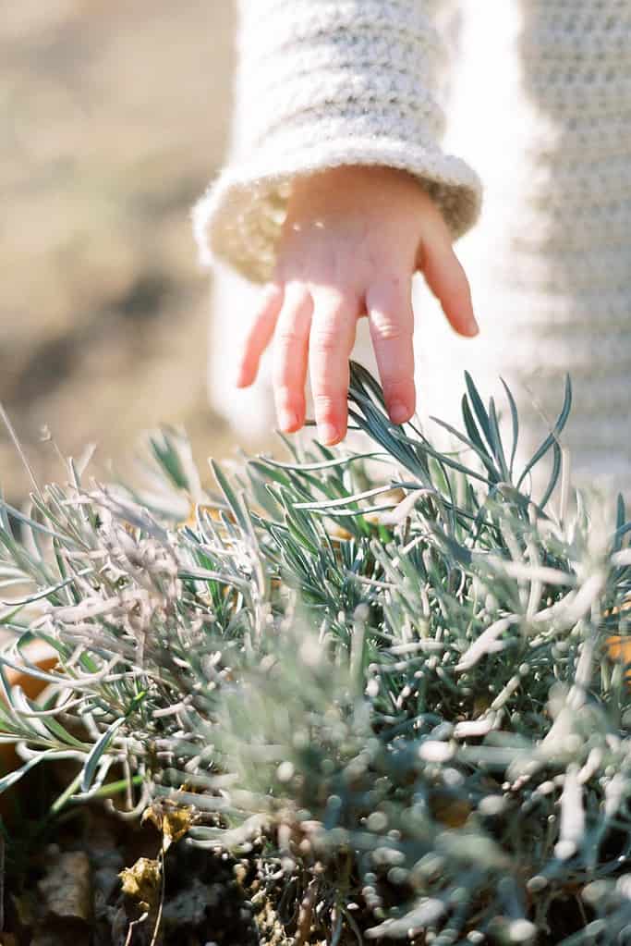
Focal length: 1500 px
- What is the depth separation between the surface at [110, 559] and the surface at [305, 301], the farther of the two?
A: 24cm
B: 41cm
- A: 24cm
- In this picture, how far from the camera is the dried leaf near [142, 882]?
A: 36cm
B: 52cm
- B: 52cm
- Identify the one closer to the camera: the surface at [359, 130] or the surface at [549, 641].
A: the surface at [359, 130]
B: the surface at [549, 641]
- B: the surface at [549, 641]
